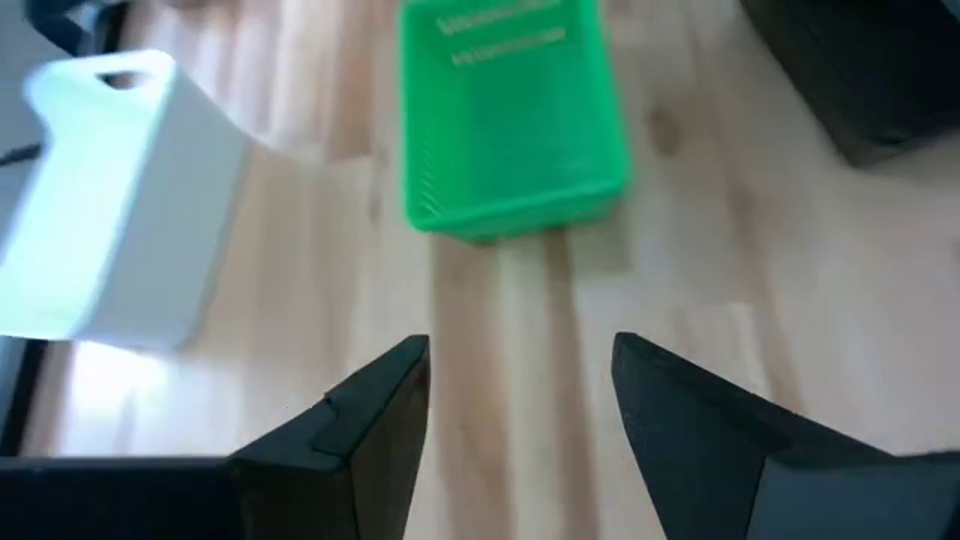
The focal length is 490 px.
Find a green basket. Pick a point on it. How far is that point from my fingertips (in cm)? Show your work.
Where the fingertips would meet: pixel (528, 359), depth: about 11.0 cm
Green basket: pixel (515, 147), depth: about 31.7 cm
Forward = object depth - fingertip depth = 31.7 - 11.0 = 20.7 cm
Right of the fingertips: about 1.1 cm
Down from the fingertips: about -10.2 cm
Straight-line distance = sqrt(forward^2 + right^2 + down^2) = sqrt(20.7^2 + 1.1^2 + (-10.2)^2) = 23.1 cm
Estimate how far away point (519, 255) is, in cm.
29.4
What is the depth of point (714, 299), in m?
0.26
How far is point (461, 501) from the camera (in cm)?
26.0
